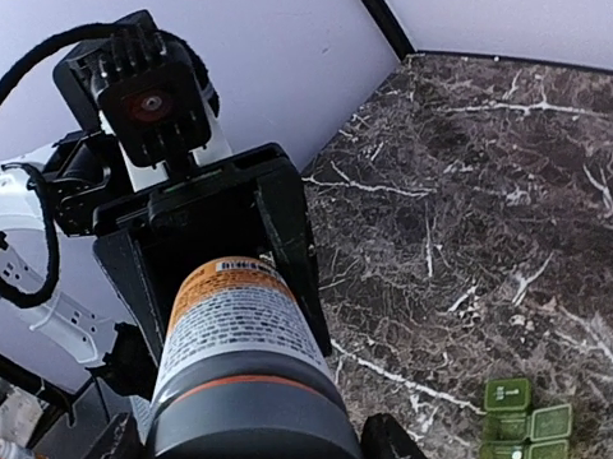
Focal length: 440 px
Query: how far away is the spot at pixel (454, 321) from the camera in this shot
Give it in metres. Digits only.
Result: 0.441
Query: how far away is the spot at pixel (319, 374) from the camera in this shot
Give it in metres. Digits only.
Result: 0.100
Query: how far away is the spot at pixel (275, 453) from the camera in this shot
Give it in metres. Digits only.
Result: 0.075
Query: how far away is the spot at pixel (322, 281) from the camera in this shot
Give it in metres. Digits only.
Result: 0.593
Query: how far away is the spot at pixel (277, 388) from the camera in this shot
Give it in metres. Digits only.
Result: 0.086
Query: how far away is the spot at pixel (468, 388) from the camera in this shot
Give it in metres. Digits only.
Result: 0.388
